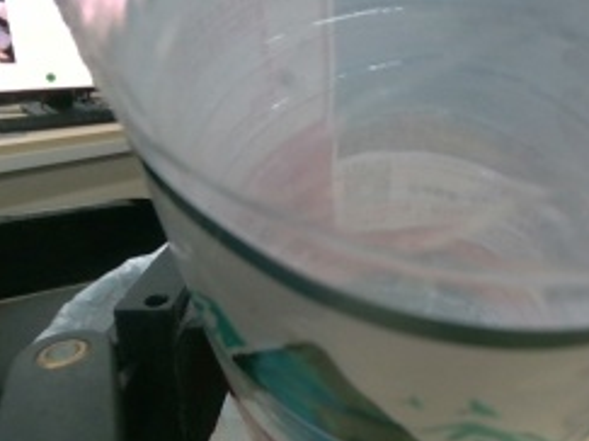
Report the depth value at the spot at pixel (x=54, y=8). Give it in m. No need to be exact.
The spot at pixel (x=54, y=8) lies at roughly 1.7 m from the camera.
Depth to the spot at pixel (x=18, y=216), please. Give it in m. No need to be exact.
The estimated depth of the spot at pixel (x=18, y=216) from the camera is 0.9 m.
Which one is more distant from the lens: the spot at pixel (x=100, y=354) or the spot at pixel (x=59, y=119)?
Of the spot at pixel (x=100, y=354) and the spot at pixel (x=59, y=119), the one farther from the camera is the spot at pixel (x=59, y=119).
depth of the spot at pixel (x=76, y=132)
Give it in m. No need to be exact.
The estimated depth of the spot at pixel (x=76, y=132) from the camera is 1.6 m.
please estimate depth for the spot at pixel (x=88, y=105)
Give it in m. No need to be exact.
The depth of the spot at pixel (x=88, y=105) is 1.8 m.
How far off is the spot at pixel (x=76, y=132) from the spot at pixel (x=170, y=439)? Give it in m. No need to be exact.
A string stretched from the spot at pixel (x=170, y=439) to the spot at pixel (x=76, y=132) would measure 1.6 m.
